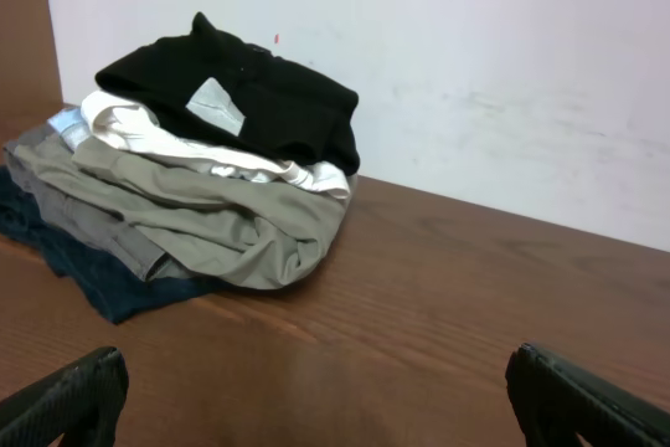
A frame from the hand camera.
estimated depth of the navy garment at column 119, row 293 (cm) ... 31
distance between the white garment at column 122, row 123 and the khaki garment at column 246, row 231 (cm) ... 15
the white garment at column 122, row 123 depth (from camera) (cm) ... 34
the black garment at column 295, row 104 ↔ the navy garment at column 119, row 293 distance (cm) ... 23
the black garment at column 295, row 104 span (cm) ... 23
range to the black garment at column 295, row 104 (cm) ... 39
